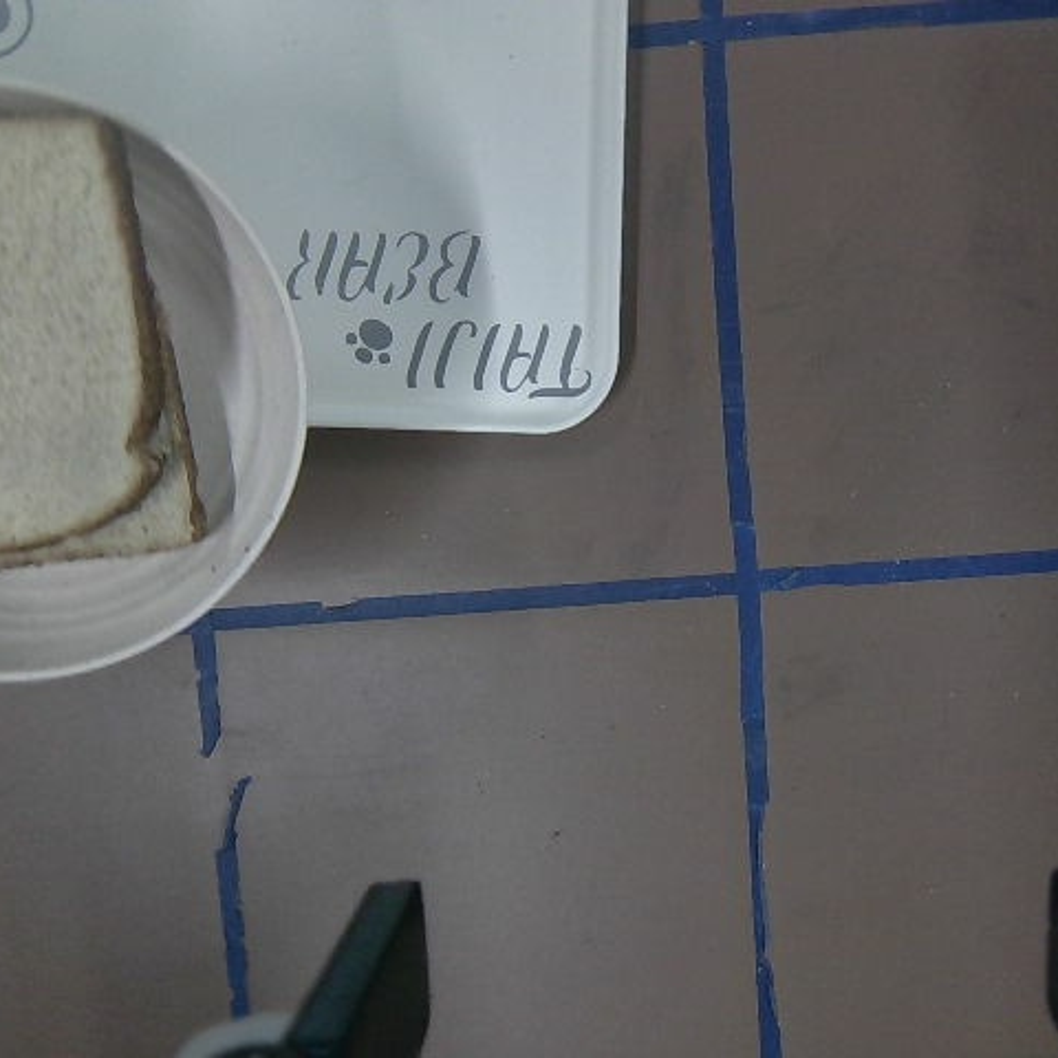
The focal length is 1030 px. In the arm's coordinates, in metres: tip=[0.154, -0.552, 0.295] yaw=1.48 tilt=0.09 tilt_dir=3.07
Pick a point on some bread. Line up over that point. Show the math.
Bread: pixel (69, 463)
Going straight down, the gripper lands at: (685, 641)
Error right in the picture ≈ -0.197 m
Error up in the picture ≈ 0.079 m
Picture right, in the arm's axes = (cos(yaw), sin(yaw)) = (cos(1.48), sin(1.48)) = (0.091, 0.996)
Picture up, in the arm's axes = (-sin(yaw), cos(yaw)) = (-0.996, 0.091)
Move = error right × picture right + error up × picture up = -0.197 × (0.091, 0.996) + 0.079 × (-0.996, 0.091) = (-0.097, -0.189) m
Goal = tip + move = (0.154, -0.552) + (-0.097, -0.189) = (0.057, -0.741) m
Length of the move = √((-0.097)² + (-0.189)²) = 0.212 m
Already lined up (within 0.02 m)? 0.212 ≥ 0.02, so no
